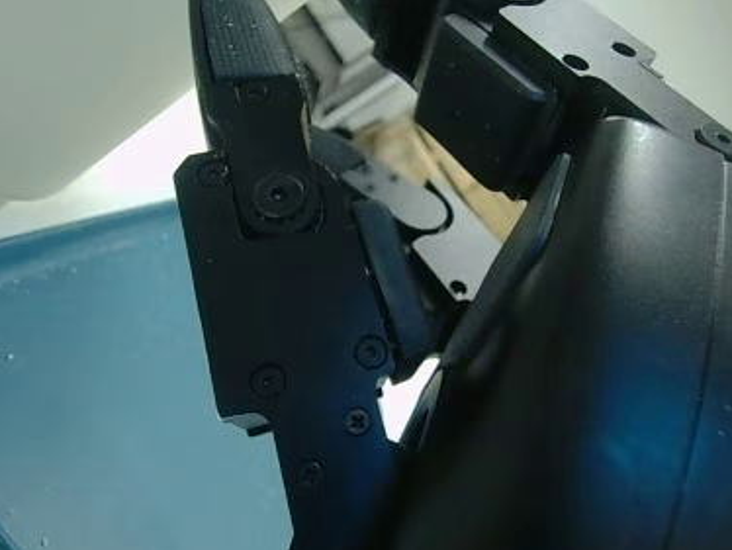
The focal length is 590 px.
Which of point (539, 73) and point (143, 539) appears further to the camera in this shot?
point (143, 539)

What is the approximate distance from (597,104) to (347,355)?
0.052 meters

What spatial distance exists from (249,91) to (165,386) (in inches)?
7.20

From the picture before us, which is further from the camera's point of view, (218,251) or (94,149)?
(94,149)

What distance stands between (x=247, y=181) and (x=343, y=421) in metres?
0.034

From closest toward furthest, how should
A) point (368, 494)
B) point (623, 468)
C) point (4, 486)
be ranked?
point (623, 468)
point (368, 494)
point (4, 486)

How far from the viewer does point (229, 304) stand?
0.079m

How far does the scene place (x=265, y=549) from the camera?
23.8 cm

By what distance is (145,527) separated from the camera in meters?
0.200

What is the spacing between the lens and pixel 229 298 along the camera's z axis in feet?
0.260

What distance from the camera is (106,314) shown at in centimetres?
23.3

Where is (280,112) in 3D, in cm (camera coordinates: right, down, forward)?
(-1.2, -2.3, 8.2)

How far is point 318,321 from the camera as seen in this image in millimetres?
79

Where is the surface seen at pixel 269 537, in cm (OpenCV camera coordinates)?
(-3.8, 10.5, 24.3)

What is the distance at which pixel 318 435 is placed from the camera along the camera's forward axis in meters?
0.076

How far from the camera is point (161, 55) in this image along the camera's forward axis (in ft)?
0.624

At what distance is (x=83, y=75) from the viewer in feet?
0.611

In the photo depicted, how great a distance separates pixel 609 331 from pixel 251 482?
22.3 centimetres

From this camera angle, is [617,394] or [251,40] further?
[251,40]

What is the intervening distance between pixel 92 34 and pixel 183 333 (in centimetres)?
13.0

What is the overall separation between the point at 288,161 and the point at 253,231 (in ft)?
0.036

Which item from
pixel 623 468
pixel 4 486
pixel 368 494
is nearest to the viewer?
pixel 623 468

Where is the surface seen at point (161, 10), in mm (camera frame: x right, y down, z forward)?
(-61, -79, 178)
